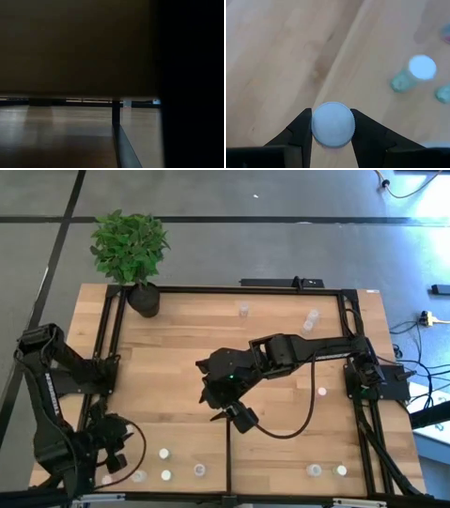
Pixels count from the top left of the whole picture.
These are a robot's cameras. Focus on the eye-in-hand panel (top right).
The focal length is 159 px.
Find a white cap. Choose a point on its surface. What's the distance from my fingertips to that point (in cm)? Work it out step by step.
Where the fingertips would meet: pixel (331, 117), depth ≈ 11.0 cm
White cap: pixel (333, 124), depth ≈ 9.3 cm
Forward = object depth - fingertip depth = 9.3 - 11.0 = -1.7 cm
Right of the fingertips ≈ 0.0 cm
Down from the fingertips ≈ 0.1 cm
Distance = √(forward² + right² + down²) = √((-1.7)² + 0.0² + 0.1²) = 1.7 cm
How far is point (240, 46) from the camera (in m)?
0.31
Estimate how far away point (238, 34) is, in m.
0.32
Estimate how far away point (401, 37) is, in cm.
23.9
